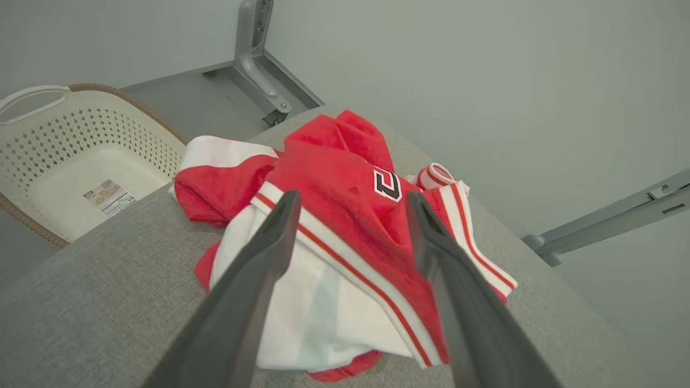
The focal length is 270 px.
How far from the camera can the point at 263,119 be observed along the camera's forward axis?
76.0 centimetres

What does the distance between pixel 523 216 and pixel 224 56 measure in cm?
87.9

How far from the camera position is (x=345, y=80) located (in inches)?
28.84

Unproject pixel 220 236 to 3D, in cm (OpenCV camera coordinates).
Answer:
(-10.0, 4.1, 21.1)

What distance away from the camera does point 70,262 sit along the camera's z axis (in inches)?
6.73

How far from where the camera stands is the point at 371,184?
6.49 inches

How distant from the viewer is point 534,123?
535 millimetres

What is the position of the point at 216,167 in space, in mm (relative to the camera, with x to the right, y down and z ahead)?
(-97, -14, 200)

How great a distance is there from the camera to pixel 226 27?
25.05 inches

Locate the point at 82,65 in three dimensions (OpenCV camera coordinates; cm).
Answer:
(-46.4, -21.4, 44.4)

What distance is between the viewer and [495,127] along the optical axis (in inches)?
22.90

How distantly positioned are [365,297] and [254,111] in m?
0.729

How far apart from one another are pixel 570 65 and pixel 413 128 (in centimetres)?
33.4

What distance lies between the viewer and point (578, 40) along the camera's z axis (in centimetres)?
43.4

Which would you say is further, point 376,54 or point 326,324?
point 376,54

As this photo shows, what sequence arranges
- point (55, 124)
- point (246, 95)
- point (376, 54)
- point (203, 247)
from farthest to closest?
point (246, 95) > point (376, 54) > point (55, 124) > point (203, 247)

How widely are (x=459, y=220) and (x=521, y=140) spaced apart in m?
0.526

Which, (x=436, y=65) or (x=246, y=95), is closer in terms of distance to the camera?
(x=436, y=65)

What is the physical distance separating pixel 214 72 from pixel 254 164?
28.76 inches

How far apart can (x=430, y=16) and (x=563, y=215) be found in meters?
0.537

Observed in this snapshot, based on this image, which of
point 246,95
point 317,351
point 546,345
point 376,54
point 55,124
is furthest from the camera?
point 246,95

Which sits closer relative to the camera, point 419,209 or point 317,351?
point 419,209

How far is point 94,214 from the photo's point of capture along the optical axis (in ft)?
1.464
